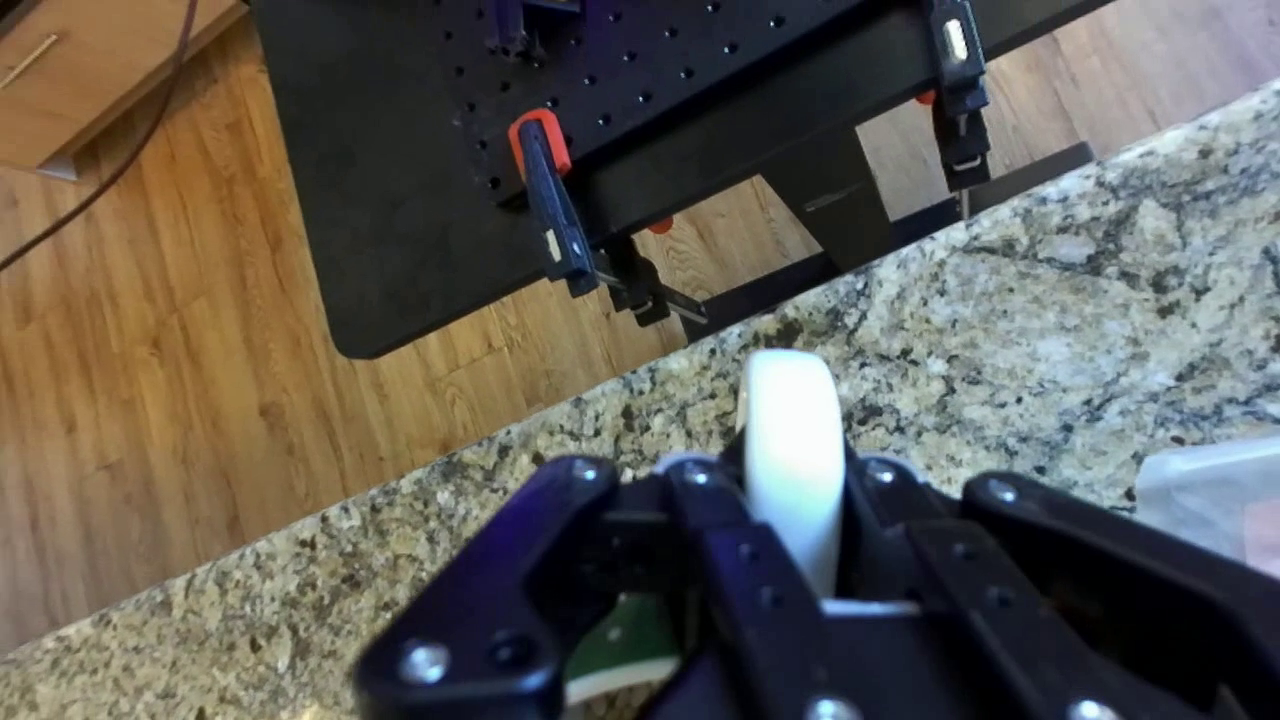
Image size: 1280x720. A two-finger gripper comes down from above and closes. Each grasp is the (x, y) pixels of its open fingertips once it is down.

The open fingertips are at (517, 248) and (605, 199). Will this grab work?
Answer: Yes

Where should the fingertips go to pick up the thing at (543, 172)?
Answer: [[529, 217], [584, 189]]

